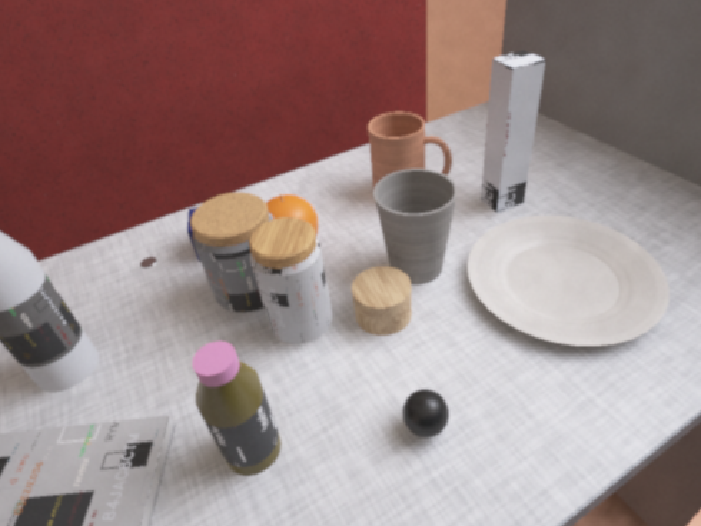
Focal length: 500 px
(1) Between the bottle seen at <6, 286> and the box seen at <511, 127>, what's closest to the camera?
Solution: bottle
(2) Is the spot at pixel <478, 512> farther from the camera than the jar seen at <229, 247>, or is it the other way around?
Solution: jar seen at <229, 247>
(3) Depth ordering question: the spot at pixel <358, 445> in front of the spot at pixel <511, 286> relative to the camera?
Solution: yep
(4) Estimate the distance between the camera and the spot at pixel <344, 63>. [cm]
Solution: 101.8
